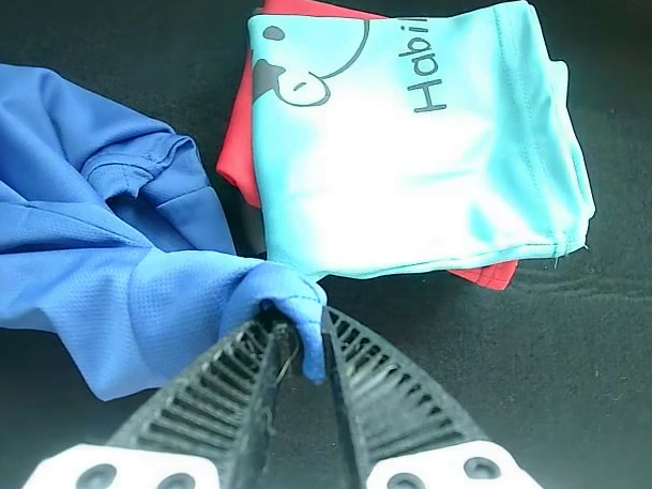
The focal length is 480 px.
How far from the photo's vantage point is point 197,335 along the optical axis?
0.151 meters

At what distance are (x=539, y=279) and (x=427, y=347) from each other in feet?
0.322

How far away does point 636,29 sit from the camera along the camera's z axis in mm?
409

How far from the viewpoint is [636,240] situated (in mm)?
363

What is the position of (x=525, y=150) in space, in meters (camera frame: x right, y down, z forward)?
(0.106, -0.050, 0.255)

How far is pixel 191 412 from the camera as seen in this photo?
92mm

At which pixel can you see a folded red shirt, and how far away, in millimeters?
(239, 149), 243 millimeters

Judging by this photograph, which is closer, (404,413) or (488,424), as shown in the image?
(404,413)

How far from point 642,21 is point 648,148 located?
0.396 ft

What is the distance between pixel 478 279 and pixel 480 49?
13.0cm

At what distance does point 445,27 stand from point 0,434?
12.56 inches

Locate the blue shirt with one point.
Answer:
(112, 265)

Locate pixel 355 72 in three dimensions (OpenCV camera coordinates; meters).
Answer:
(0.016, -0.092, 0.257)

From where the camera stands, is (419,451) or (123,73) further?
(123,73)

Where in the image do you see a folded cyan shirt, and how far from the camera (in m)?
(411, 149), 0.251 m

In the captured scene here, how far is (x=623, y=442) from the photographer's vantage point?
1.074 ft

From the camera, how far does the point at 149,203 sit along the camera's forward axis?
0.801 feet

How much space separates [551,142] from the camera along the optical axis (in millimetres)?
250

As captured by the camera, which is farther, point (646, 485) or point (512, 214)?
point (646, 485)

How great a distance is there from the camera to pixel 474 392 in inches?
12.12
